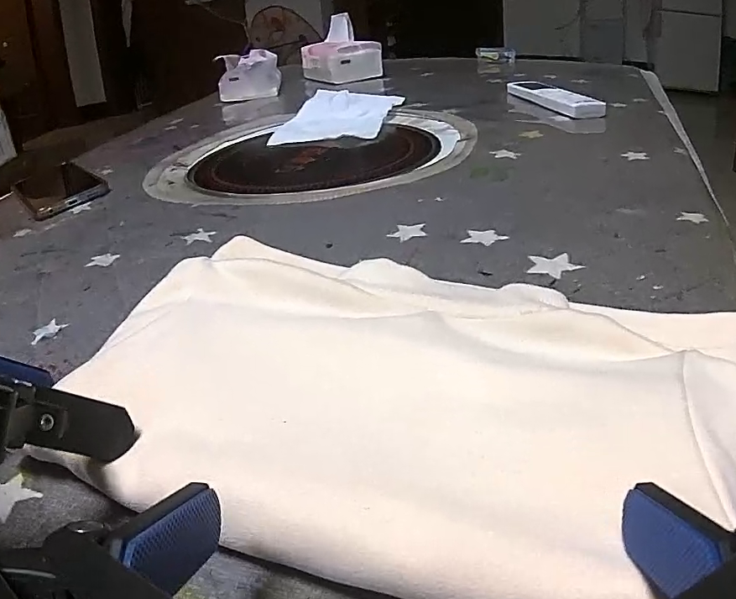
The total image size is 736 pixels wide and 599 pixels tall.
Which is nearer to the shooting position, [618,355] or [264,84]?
[618,355]

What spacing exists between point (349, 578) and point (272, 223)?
29.9 centimetres

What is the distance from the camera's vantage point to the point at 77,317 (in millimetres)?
331

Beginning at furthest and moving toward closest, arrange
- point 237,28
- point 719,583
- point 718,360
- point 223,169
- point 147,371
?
point 237,28, point 223,169, point 147,371, point 718,360, point 719,583

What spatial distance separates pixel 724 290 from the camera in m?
0.290

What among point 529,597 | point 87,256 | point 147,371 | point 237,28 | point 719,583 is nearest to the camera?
point 719,583

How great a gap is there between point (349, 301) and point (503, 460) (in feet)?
0.385

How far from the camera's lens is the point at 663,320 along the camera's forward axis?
9.59 inches

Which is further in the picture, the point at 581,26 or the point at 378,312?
the point at 581,26

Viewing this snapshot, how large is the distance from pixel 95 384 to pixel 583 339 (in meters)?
0.189

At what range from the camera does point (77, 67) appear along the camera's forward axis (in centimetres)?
456.1

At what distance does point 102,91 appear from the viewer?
4590 millimetres

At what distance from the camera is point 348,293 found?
0.889 ft

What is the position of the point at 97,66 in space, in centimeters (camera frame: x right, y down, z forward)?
(-223.5, -191.4, 451.5)

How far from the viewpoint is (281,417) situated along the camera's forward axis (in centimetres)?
20.3

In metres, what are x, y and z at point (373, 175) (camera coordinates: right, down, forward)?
(0.003, -0.101, 0.498)

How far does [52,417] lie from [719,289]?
12.10 inches

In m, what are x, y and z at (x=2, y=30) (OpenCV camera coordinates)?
(-3.025, -2.218, 4.108)

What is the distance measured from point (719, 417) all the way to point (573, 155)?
0.377 m

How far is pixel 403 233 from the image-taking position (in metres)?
0.382

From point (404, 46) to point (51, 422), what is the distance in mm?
5143

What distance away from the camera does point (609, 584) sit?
127 millimetres
